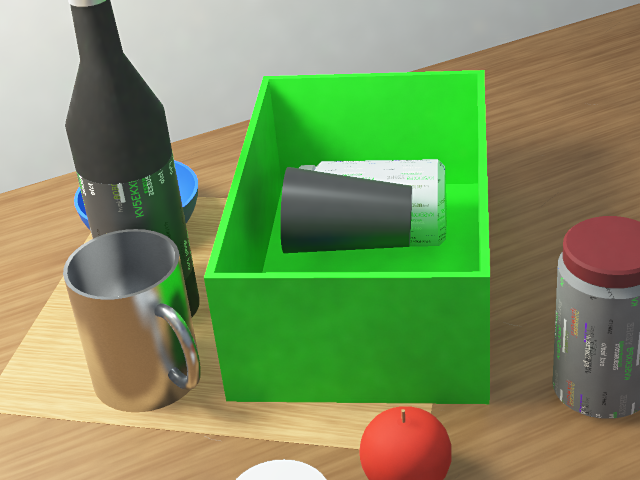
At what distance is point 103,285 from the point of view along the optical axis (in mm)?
906

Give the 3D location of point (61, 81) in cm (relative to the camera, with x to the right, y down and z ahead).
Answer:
(-29.7, -18.2, 132.8)

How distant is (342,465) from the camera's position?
0.824 m

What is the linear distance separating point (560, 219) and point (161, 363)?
0.396 metres

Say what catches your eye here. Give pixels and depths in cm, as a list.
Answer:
- cup (342, 212): 91.9 cm

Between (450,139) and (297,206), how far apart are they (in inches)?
8.51

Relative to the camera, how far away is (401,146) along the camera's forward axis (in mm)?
1080

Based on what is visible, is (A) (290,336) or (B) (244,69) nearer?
(A) (290,336)

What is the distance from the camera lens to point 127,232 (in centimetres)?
88.8

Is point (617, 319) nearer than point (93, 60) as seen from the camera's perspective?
Yes

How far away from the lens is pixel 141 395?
87.6 cm

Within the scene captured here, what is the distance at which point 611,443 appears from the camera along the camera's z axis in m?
0.820

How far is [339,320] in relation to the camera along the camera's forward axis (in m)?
0.828

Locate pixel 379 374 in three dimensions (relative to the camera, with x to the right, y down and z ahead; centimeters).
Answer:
(4.4, 9.9, 85.4)

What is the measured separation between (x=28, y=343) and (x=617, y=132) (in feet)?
1.984

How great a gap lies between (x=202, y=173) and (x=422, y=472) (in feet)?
1.608

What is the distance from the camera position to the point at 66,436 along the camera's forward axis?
0.872 meters

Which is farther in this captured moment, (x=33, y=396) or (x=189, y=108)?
(x=189, y=108)
